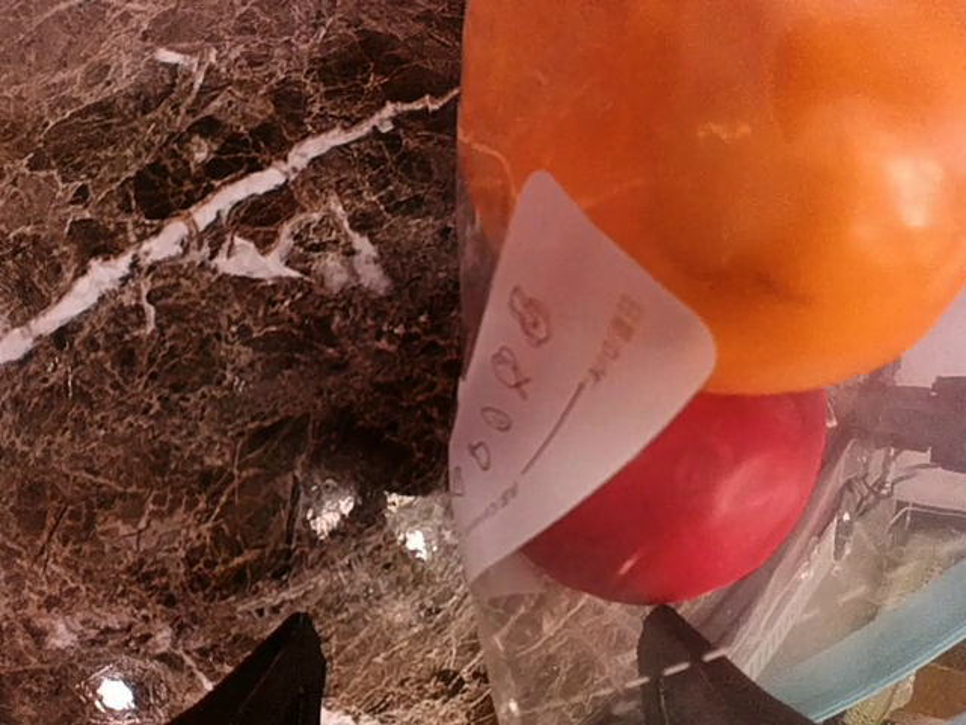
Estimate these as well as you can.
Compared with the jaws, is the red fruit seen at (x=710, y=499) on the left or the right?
To bring the tool in line with the red fruit seen at (x=710, y=499), nudge it right.
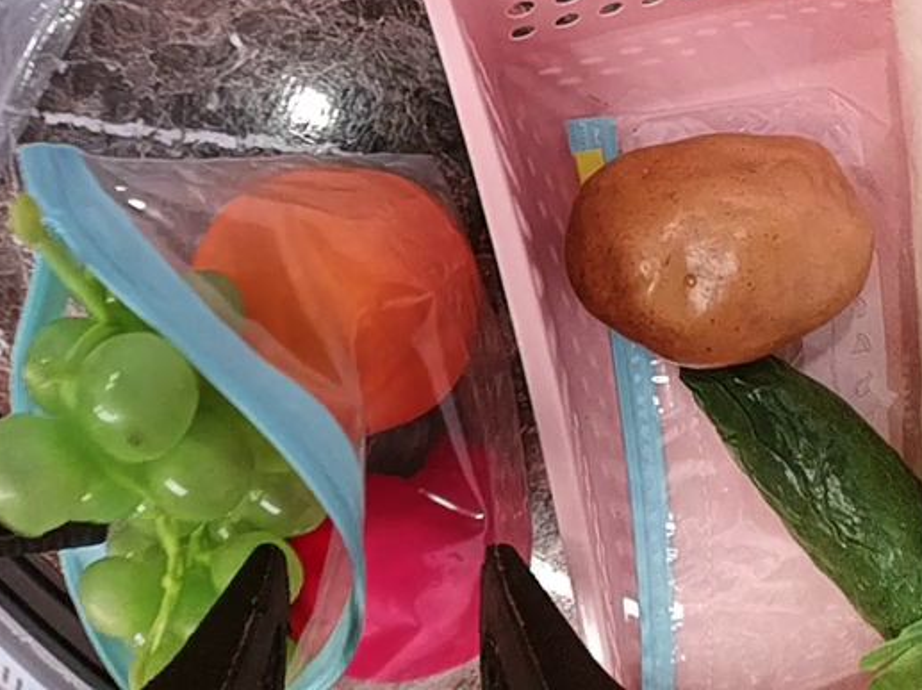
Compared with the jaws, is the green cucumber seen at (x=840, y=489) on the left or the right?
To bring the tool in line with the green cucumber seen at (x=840, y=489), nudge it right.
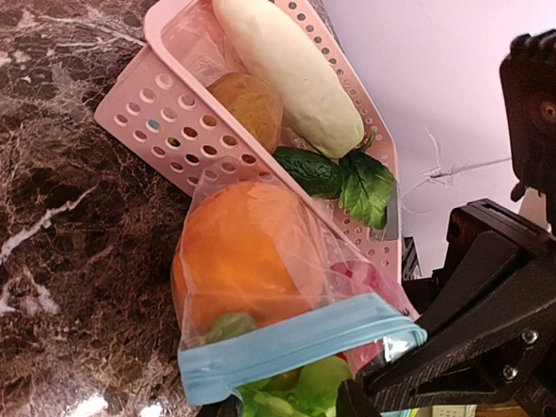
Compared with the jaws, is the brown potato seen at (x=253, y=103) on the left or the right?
To bring the tool in line with the brown potato seen at (x=253, y=103), nudge it left.
